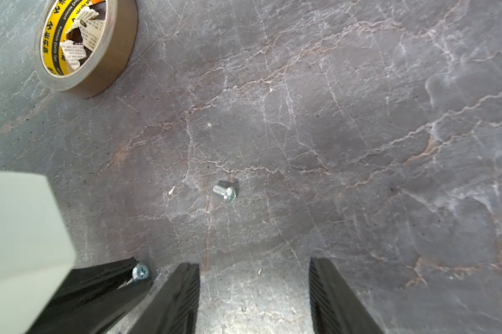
Query: If I wanted my jaws lined up with the screw located at (227,192), how far would I slide sideways?
Result: 0.6 in to the left.
Query: Where along the depth axis is the screw located at (227,192), counting from the camera?
Result: 5.8 in.
